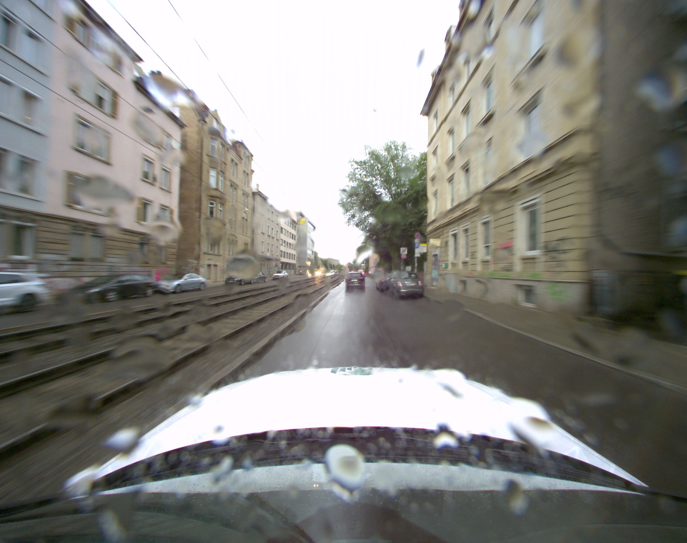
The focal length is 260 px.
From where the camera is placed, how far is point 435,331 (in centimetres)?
626

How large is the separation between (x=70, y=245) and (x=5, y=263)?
10.00 ft

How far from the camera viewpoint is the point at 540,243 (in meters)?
8.58

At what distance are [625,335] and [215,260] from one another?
33.4 m

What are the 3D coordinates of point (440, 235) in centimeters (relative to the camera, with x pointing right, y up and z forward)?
(669, 247, 1871)

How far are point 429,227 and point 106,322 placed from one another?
1988cm

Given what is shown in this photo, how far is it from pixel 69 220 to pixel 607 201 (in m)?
24.5

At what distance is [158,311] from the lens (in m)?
9.67

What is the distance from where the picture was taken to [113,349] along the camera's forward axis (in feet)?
15.1

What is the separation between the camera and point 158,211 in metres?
21.5

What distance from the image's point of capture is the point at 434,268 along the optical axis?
20596 millimetres

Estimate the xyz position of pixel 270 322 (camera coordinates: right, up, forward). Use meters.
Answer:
(-2.32, -1.54, 7.70)

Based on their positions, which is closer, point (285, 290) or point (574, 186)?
point (574, 186)

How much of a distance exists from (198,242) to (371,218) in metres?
20.5

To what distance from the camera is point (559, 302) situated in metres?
7.64

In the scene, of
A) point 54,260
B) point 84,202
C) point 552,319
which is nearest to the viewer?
point 552,319

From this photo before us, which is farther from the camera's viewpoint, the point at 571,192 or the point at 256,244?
the point at 256,244

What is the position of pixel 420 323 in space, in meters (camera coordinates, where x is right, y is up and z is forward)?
(2.06, -1.51, 7.36)

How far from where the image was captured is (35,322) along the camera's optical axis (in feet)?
25.3

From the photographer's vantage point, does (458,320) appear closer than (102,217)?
Yes

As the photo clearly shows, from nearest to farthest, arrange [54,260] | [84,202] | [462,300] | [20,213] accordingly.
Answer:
[462,300], [20,213], [54,260], [84,202]

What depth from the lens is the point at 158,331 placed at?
6440 millimetres

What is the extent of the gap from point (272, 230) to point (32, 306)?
43.9 metres
